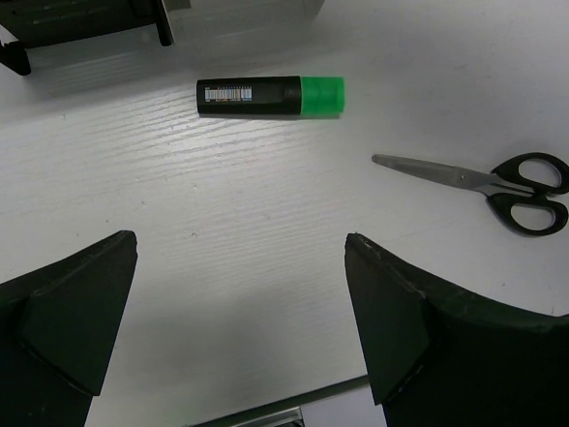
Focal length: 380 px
<question>Could you work out how far sideways the hand needs to shift to line up with the green-capped marker at [314, 97]? Reply in plain English.</question>
<answer>The TCP must translate sideways to align with the green-capped marker at [314, 97], by 0.048 metres right.</answer>
<question>Looking at this frame, should the TCP go left to align with the scissors at [507, 190]? Reply YES or NO.</question>
<answer>NO</answer>
<question>How far in front of the end effector tip, along its axis, is the scissors at [507, 190]? Reply in plain English.</question>
<answer>Depth-wise, along the approach, the scissors at [507, 190] lie in front of the fingers by 0.108 metres.</answer>
<question>If the end effector travels 0.1 metres straight along where it's pointed, does it stop short of the green-capped marker at [314, 97]? Reply YES or NO.</question>
<answer>YES</answer>
